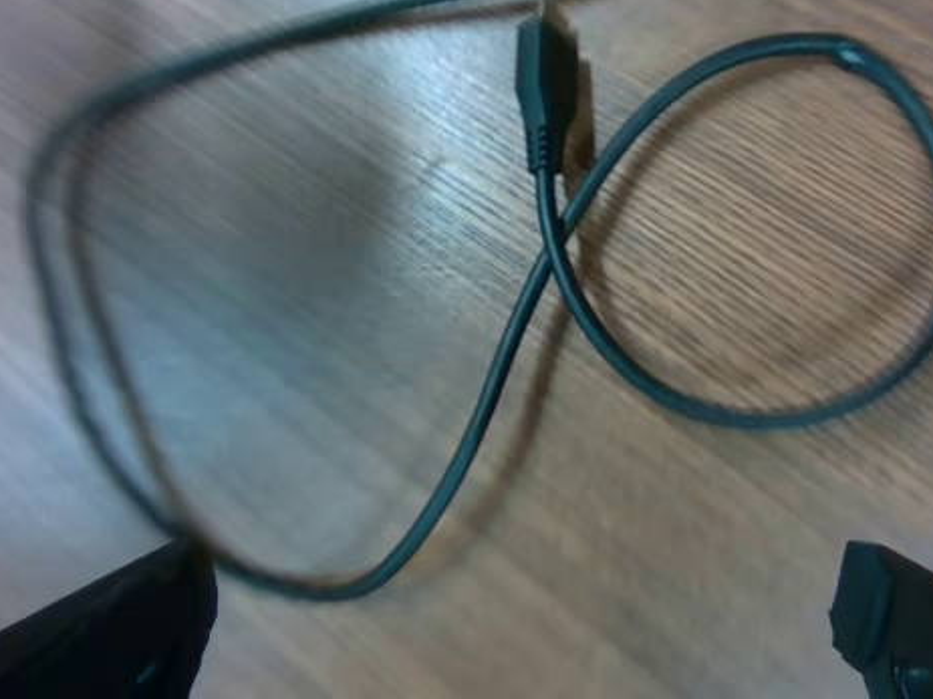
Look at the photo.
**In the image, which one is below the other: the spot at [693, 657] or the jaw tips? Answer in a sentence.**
In the image, the spot at [693, 657] is below the jaw tips.

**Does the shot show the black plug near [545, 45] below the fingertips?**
No.

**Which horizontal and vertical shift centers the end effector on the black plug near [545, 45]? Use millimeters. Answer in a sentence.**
Before approaching the black plug near [545, 45], the arm must first move 2 millimetres to the right and 69 millimetres up.

